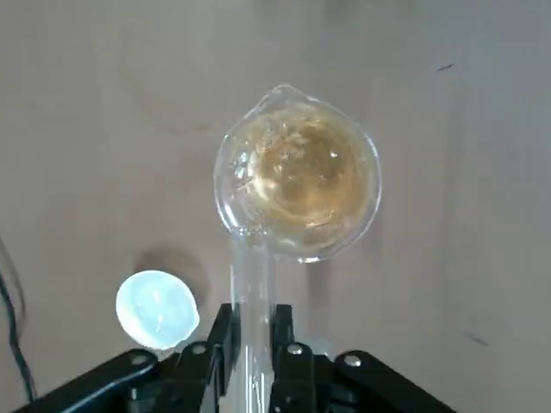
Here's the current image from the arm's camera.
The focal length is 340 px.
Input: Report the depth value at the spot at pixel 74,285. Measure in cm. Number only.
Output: 29.7
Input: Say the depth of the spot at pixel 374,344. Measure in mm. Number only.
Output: 275
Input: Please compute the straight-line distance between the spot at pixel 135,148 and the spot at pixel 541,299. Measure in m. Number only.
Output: 0.329
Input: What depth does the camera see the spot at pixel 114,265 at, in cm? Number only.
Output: 28.7
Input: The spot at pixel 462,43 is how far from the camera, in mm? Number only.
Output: 223
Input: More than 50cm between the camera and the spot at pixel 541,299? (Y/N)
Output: N
